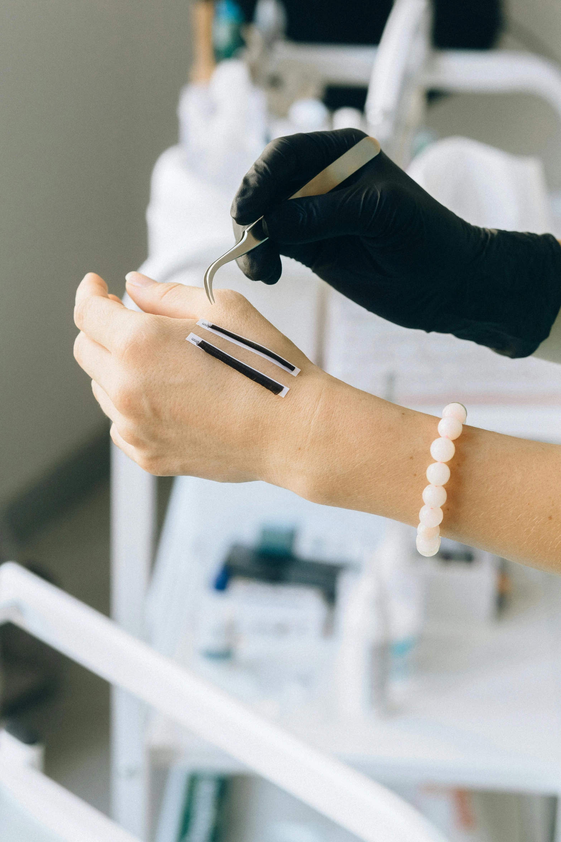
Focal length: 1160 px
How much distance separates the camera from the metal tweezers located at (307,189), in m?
about 0.529 m
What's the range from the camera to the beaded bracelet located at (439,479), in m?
about 0.516 m
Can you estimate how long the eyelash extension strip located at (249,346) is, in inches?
about 2.1 in
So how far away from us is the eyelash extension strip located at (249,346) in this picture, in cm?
about 53.7 cm
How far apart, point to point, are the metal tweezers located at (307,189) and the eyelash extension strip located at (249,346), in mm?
about 76 mm
